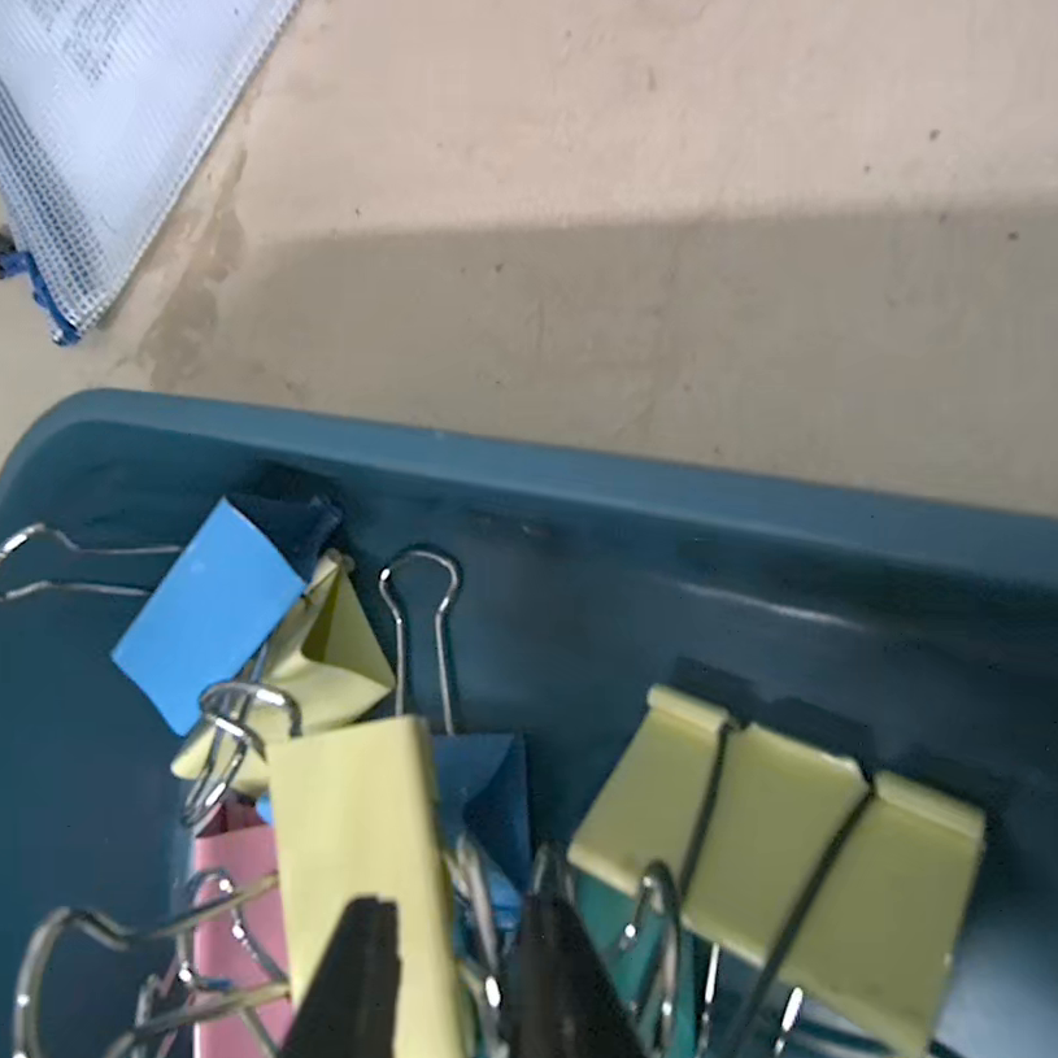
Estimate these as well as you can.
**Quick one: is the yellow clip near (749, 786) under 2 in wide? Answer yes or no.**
Yes

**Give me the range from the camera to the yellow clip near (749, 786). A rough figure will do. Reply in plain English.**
Looking through the camera, the yellow clip near (749, 786) is about 5 in away.

